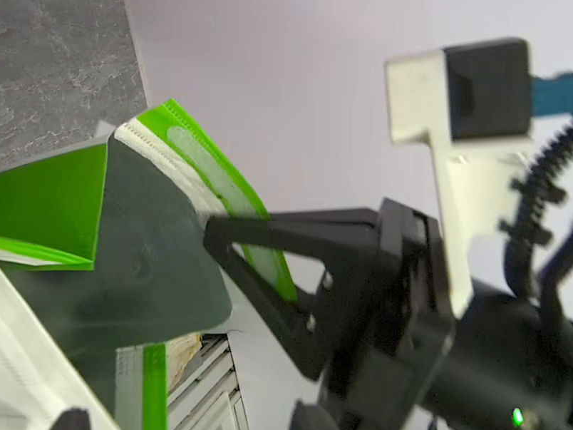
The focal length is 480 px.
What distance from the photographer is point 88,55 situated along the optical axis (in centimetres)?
56.2

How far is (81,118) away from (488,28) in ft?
1.559

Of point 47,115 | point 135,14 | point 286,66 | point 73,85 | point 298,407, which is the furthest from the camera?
point 135,14

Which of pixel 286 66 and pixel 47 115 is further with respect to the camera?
pixel 286 66

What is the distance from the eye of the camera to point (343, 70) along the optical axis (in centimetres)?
63.8

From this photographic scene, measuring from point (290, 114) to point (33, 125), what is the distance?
344mm

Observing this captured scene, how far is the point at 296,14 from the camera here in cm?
63.9

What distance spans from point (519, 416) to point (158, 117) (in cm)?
16.4

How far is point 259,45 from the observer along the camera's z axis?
663 mm

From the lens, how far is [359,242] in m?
0.193

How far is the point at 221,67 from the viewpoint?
2.258 ft

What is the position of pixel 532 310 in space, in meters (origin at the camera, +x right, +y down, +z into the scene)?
(0.084, 0.030, 0.198)

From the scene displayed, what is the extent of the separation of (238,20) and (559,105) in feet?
1.839

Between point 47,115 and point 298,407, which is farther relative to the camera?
point 47,115

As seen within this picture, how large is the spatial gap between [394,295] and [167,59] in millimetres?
620

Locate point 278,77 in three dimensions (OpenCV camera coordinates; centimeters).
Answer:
(-1.5, -18.0, 66.6)

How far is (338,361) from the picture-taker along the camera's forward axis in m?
0.201

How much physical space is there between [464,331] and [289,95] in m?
0.520

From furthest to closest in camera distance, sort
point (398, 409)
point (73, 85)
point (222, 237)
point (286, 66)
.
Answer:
point (286, 66), point (73, 85), point (222, 237), point (398, 409)

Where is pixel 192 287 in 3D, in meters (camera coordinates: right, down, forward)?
(-0.046, 0.032, 0.229)

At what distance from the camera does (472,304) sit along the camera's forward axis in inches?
7.64

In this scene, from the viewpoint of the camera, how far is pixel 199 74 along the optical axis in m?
0.703

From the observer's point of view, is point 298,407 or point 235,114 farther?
point 235,114
